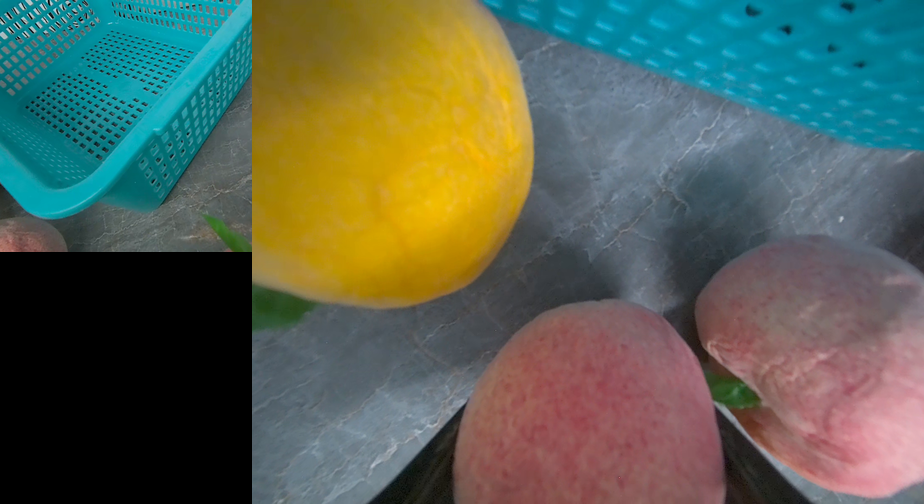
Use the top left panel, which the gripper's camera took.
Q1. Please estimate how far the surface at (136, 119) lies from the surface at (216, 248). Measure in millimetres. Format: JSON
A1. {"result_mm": 158}

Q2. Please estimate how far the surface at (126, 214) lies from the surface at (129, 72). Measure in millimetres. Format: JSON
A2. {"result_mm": 183}

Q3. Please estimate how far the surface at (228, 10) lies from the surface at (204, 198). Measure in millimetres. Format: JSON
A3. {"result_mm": 191}

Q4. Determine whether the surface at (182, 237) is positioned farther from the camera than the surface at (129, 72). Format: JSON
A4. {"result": false}

